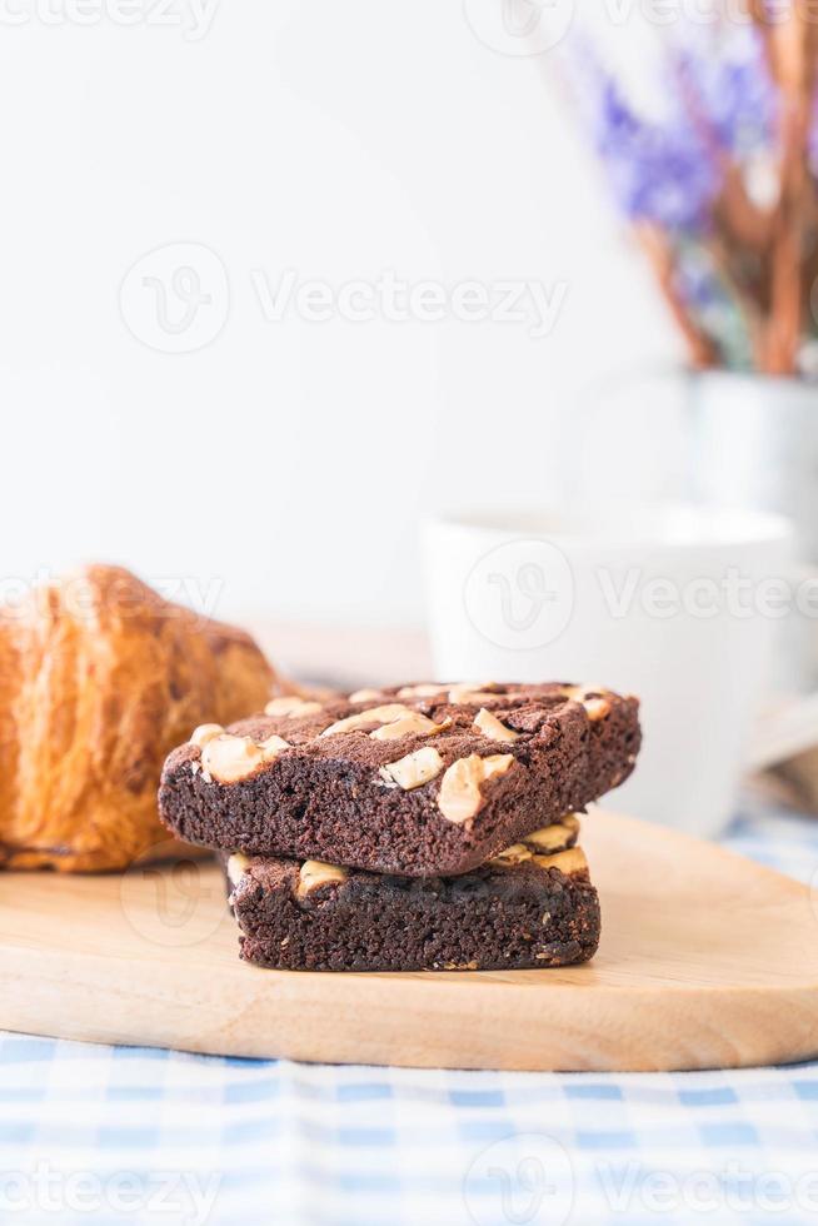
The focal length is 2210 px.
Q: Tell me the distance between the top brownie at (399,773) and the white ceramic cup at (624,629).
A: 114 mm or so.
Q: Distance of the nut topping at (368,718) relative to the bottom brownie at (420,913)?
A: Around 43 mm, point to point.
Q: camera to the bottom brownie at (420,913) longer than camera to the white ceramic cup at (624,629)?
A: Nope.
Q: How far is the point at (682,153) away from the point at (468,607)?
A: About 173 mm apart.
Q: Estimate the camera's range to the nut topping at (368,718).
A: 430 mm or so.
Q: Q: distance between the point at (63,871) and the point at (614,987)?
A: I'd say 125 mm.
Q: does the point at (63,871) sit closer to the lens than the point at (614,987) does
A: Nope.
